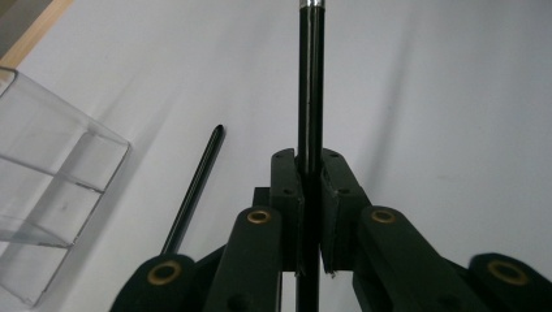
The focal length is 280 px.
Q: So how far away from us is the spot at x=387, y=133 in this picture?
1. 32 centimeters 2. 5 centimeters 3. 17 centimeters 4. 9 centimeters
A: 3
Q: I'd like the distance from the camera to the spot at x=123, y=190.
1. 21 centimeters 2. 10 centimeters 3. 5 centimeters
A: 1
Q: From this vantage point, how far off is the spot at x=470, y=190?
1. 45 centimeters 2. 26 centimeters 3. 79 centimeters 4. 15 centimeters
A: 4
Q: Depth comparison between the spot at x=285, y=56 and the spot at x=163, y=220: which is farther?
1. the spot at x=163, y=220 2. the spot at x=285, y=56
A: 2
Q: I'm wondering how far the spot at x=285, y=56 is from the spot at x=361, y=68.
1. 6 centimeters 2. 11 centimeters
A: 1
